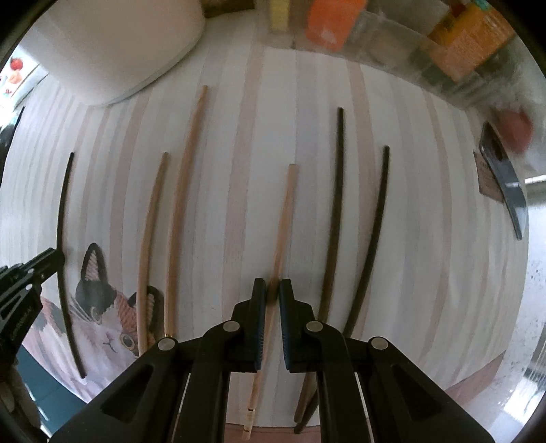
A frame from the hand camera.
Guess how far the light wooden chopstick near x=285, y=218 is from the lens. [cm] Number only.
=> 12.9
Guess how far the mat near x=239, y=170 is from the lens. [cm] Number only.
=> 12.8
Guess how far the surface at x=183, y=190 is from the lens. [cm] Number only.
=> 12.9
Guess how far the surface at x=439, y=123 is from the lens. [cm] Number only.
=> 12.7
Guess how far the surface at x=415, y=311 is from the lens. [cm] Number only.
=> 12.8
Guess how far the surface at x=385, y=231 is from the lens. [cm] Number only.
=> 12.8
